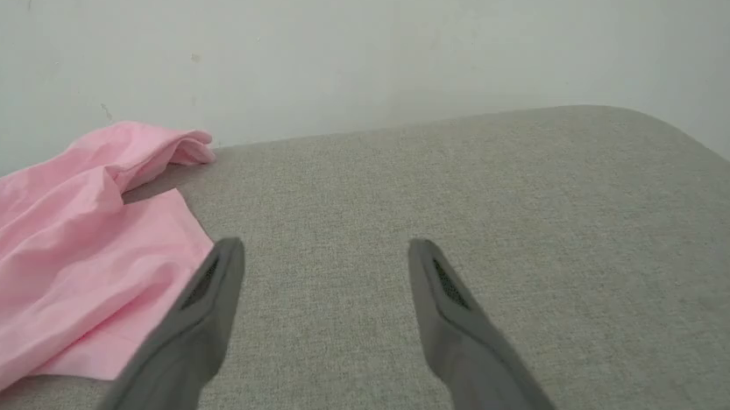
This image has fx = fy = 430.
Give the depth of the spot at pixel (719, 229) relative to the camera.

~26.4 cm

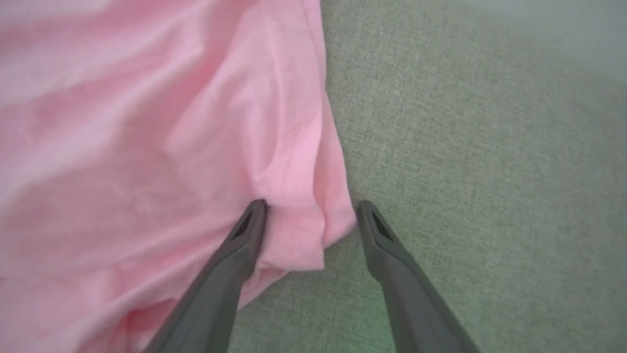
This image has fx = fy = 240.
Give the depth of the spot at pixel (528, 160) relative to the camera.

~11.7 cm

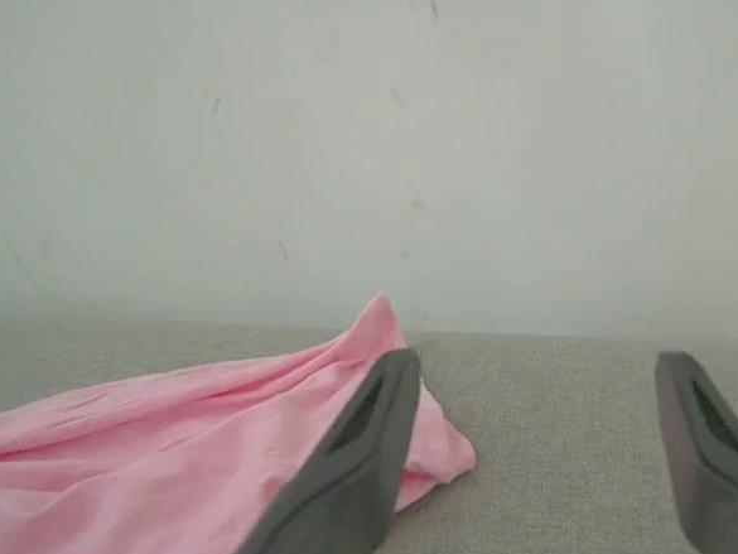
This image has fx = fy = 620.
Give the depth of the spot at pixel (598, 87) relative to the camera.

~45.2 cm

